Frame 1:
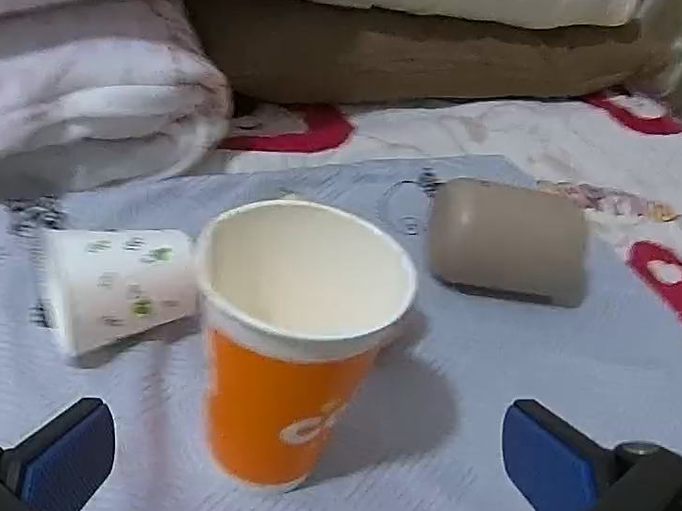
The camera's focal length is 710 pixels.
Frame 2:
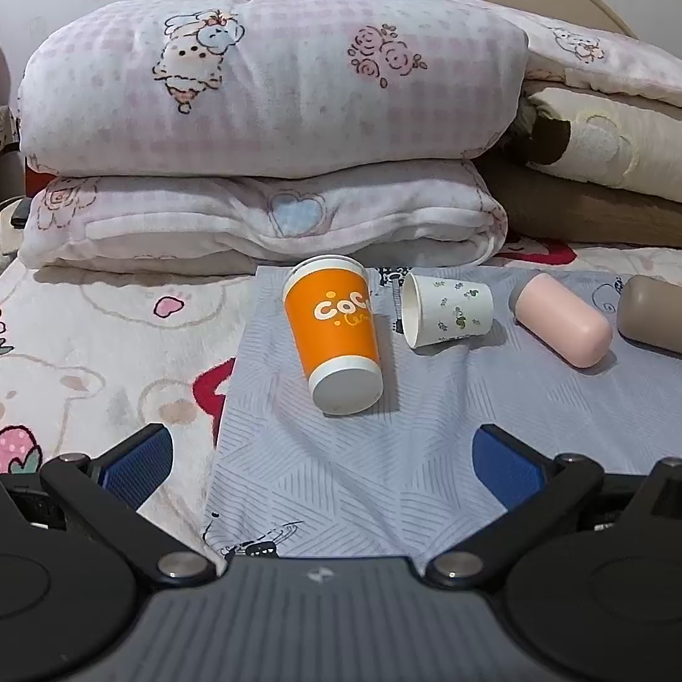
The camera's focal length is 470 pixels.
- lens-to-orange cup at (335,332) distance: 382 mm
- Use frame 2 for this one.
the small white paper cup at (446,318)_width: 60 mm
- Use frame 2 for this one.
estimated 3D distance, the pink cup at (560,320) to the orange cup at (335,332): 231 mm
